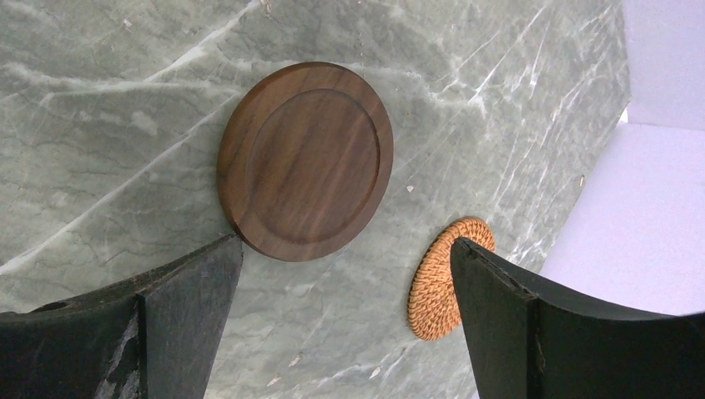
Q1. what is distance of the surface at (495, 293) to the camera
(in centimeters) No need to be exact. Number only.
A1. 10

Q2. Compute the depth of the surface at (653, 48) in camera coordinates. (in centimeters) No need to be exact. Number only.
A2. 36

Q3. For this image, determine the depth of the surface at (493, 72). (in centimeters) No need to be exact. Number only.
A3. 23

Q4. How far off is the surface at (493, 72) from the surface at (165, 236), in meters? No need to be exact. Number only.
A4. 0.21

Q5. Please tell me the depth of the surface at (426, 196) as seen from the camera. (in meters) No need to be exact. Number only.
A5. 0.23

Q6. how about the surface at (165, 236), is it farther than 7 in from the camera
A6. No

